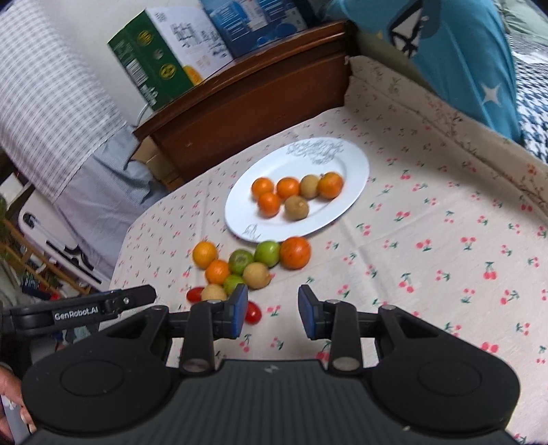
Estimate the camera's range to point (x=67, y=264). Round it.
28 inches.
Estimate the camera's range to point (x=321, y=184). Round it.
11 inches.
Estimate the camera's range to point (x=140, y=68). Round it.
14 inches.
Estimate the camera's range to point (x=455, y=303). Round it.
6 inches.
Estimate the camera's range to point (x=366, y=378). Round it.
2 inches.
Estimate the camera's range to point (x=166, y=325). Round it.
3 inches.
